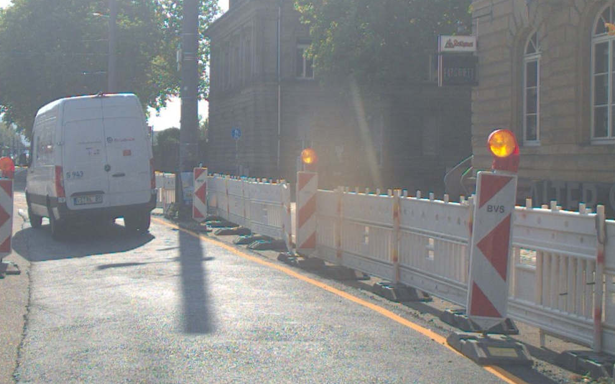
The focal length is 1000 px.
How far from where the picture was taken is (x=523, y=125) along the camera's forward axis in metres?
25.7

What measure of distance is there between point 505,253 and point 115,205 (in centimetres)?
1212

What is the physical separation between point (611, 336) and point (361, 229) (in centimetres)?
559

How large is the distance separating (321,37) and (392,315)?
134 feet

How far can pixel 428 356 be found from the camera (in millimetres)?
7409

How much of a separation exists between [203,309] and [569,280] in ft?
10.9

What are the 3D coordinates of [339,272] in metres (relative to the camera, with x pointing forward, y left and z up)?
(12.76, -0.40, -0.96)

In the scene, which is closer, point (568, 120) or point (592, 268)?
point (592, 268)

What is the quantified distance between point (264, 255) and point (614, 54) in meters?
9.91

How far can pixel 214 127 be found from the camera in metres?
67.4

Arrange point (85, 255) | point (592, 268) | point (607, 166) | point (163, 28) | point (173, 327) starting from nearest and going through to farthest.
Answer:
point (592, 268), point (173, 327), point (85, 255), point (607, 166), point (163, 28)

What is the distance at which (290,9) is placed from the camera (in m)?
54.4

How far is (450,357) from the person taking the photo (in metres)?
7.30

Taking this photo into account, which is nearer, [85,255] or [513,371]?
[513,371]

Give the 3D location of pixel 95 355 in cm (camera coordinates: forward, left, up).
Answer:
(747, 159, -117)

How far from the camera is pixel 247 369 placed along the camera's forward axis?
698 centimetres

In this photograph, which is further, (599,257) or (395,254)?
(395,254)

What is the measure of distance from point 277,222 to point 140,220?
3.26m

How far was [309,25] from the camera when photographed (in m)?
54.5

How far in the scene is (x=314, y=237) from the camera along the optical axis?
46.2ft

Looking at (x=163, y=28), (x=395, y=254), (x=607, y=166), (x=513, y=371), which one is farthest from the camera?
(x=163, y=28)

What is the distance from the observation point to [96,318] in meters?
9.32

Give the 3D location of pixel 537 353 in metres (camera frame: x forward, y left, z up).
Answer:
(7.69, -1.71, -1.14)
